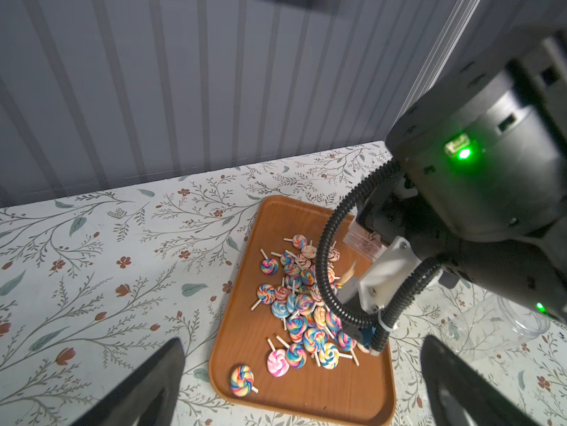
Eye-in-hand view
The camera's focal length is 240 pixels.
Relative to the camera, the point at column 244, row 410 sits at a depth of 25.7 centimetres.
In camera coordinates, the point at column 183, row 271 has a depth of 34.4 centimetres.
The photo places the point at column 494, row 59 at a depth of 7.6 centimetres.
Depth-wise, the point at column 365, row 87 exceeds the point at column 332, row 363 by 27.1 centimetres.
